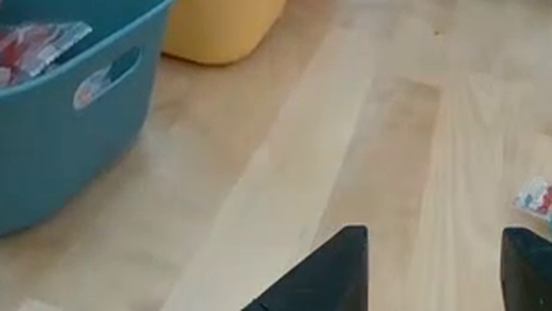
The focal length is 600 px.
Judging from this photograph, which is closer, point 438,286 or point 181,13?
point 438,286

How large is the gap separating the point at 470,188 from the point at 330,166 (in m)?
0.081

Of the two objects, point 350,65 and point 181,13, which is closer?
point 181,13

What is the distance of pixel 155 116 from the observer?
13.66 inches

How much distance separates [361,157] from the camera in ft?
1.121

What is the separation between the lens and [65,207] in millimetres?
286

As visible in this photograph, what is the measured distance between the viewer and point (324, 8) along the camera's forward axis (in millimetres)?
494

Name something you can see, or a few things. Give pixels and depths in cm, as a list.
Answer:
- teal bin (0,126): 22.0 cm

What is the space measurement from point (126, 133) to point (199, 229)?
5.9 centimetres

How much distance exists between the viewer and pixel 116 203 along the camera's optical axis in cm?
29.1

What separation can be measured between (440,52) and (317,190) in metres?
0.209

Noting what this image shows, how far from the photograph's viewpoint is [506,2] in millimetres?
572

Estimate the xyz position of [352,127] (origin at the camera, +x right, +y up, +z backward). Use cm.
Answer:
(4.7, 1.7, -36.4)

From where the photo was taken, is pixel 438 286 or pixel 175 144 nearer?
pixel 438 286

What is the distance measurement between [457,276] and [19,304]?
0.183m

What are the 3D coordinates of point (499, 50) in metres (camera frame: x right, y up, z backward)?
(0.189, 0.090, -0.482)

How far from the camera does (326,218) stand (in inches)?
11.79

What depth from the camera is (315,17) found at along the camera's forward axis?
476mm
